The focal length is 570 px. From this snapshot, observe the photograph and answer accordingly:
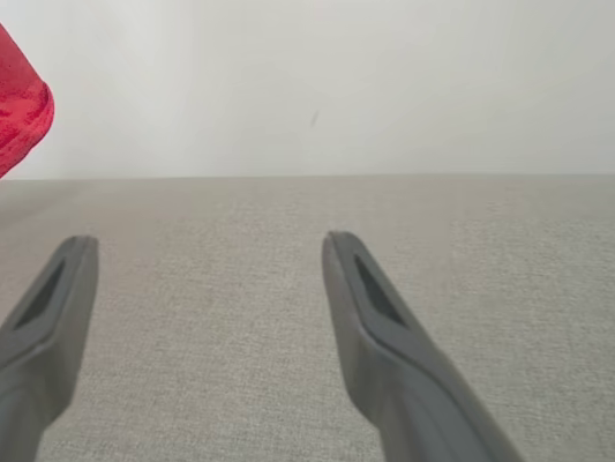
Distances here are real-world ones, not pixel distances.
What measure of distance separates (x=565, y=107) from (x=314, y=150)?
0.250 metres

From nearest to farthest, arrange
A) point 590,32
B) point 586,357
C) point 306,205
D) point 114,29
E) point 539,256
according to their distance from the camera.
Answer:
1. point 586,357
2. point 539,256
3. point 306,205
4. point 590,32
5. point 114,29

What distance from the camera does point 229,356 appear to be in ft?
0.923

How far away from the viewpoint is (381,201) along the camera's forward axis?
42.7 cm

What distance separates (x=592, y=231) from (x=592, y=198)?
0.053m

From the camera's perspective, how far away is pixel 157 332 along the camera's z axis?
0.300 metres

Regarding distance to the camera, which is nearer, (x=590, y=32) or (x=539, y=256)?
(x=539, y=256)

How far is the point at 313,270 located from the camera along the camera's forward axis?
34.3cm

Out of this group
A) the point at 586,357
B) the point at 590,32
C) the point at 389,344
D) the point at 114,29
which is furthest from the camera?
the point at 114,29

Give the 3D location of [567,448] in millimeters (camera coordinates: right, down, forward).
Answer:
(99, 84, 232)

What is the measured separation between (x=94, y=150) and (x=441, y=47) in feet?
1.381

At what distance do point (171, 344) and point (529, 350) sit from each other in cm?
17.4

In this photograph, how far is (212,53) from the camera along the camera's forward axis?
0.612 metres

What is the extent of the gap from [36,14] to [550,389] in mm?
640

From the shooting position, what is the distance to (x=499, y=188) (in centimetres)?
43.3

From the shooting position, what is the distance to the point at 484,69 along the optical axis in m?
0.579

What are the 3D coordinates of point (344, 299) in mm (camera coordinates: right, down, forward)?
(6, 12, 98)

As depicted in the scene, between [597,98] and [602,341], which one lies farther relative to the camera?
[597,98]

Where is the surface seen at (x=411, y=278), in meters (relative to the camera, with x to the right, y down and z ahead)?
(0.057, 0.027, 0.330)

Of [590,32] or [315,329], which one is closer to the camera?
[315,329]

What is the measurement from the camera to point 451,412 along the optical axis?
0.077 metres

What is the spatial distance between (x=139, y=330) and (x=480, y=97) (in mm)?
433

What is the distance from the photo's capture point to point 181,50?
0.615 metres
